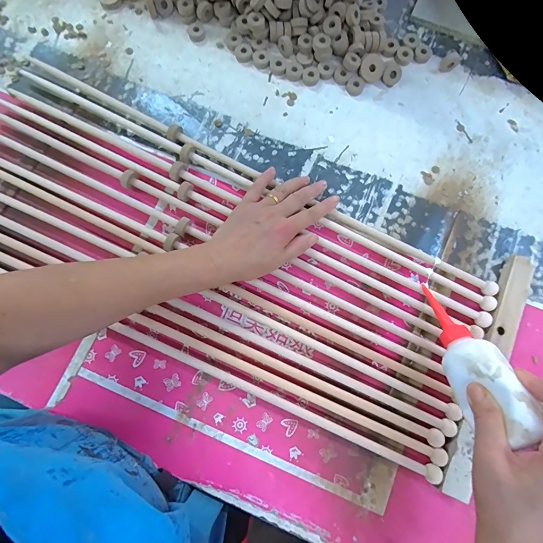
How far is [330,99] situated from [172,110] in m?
0.227

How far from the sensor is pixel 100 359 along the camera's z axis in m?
0.376

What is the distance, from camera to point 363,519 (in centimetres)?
34.4

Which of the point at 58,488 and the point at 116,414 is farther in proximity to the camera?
the point at 116,414

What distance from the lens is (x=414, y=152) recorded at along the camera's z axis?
1.425 ft

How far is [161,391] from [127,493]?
167mm

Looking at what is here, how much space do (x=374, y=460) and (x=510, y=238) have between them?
33.3 centimetres

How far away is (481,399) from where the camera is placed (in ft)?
0.924

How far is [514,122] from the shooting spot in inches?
17.41

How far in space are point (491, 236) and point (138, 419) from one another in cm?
50.3

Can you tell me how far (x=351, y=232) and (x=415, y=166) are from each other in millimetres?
134

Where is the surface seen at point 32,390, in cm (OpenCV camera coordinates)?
(-28.5, 14.2, 36.9)

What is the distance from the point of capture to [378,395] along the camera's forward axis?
14.47 inches

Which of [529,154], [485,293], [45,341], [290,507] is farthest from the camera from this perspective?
[529,154]

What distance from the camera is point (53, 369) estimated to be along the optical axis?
0.373 meters

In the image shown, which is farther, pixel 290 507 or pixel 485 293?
pixel 485 293

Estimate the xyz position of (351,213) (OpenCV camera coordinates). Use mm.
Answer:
(109, -79, 417)

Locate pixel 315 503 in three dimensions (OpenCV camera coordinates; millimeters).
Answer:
(50, 261, 347)

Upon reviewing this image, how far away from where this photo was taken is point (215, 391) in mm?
371

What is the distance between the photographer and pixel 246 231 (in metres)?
0.358

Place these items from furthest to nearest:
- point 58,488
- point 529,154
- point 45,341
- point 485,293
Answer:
point 529,154
point 485,293
point 45,341
point 58,488

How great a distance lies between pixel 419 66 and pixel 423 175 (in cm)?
17.3

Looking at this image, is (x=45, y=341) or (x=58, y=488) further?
(x=45, y=341)
